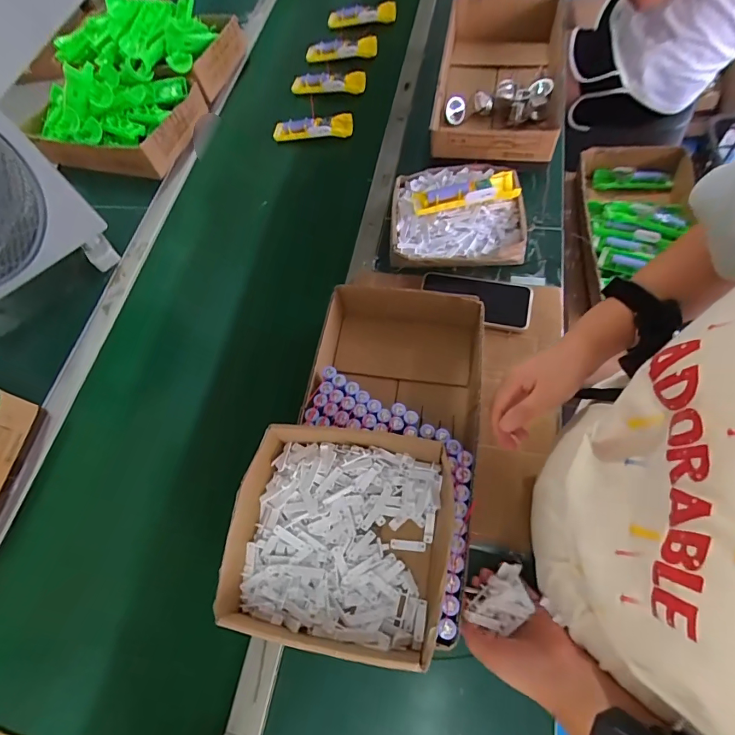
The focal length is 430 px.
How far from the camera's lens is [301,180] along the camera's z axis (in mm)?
1041

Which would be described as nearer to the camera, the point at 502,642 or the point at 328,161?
the point at 502,642

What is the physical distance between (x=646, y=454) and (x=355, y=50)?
110.3 centimetres

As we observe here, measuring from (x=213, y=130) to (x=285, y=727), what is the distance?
3.546 ft

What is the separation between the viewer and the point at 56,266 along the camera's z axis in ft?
2.63

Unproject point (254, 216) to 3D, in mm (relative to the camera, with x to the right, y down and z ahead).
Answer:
(-294, -392, 1122)

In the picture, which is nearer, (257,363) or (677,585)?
(677,585)

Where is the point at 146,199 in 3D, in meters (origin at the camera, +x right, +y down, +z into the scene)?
(-0.470, -0.357, 0.920)

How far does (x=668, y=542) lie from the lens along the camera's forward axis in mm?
239

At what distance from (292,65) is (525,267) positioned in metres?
0.76

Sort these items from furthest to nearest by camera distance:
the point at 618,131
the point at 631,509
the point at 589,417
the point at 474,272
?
1. the point at 618,131
2. the point at 474,272
3. the point at 589,417
4. the point at 631,509

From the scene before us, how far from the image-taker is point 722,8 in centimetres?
80.2

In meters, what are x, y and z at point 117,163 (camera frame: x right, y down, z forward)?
(-0.521, -0.426, 0.904)

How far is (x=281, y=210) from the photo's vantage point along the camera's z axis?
1.12 metres

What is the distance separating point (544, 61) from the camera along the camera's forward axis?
0.88m

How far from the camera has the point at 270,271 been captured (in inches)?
50.09

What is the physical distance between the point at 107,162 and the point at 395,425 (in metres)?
0.86

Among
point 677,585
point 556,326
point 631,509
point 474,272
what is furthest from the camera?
point 474,272

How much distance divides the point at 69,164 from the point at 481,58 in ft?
2.99

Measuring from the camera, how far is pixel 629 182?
958mm

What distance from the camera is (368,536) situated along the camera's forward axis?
46.1 centimetres

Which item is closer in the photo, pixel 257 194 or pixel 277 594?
pixel 277 594

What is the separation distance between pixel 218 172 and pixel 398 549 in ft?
3.02
